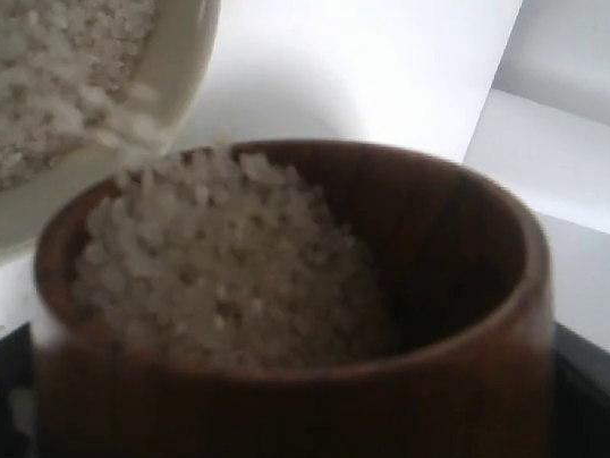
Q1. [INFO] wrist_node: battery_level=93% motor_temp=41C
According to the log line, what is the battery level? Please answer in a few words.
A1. The battery level is 93%.

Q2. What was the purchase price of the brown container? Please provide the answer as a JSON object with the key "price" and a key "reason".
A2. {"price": null, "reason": "The purchase price cannot be determined from the photo."}

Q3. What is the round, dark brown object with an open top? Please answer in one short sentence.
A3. It is a wooden cup or bowl.

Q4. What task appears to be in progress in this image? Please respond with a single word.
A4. Pouring

Q5. am i right that pixel 18,421 is further from camera than pixel 468,116
(yes/no)
A5. no

